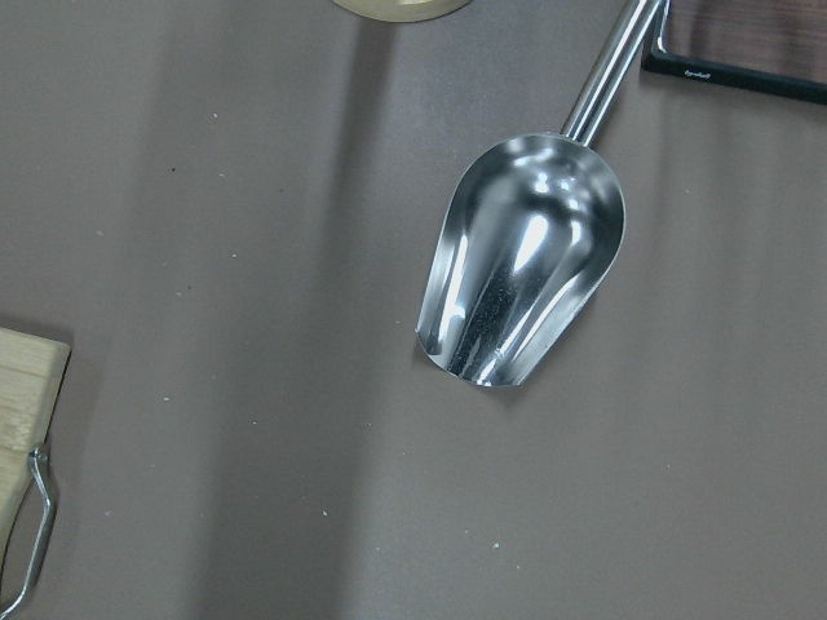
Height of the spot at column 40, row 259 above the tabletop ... 0.0 inches
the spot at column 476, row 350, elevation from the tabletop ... 0.6 inches
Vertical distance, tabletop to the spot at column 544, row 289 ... 1.0 inches
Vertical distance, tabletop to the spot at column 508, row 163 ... 1.4 inches
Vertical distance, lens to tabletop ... 14.4 inches
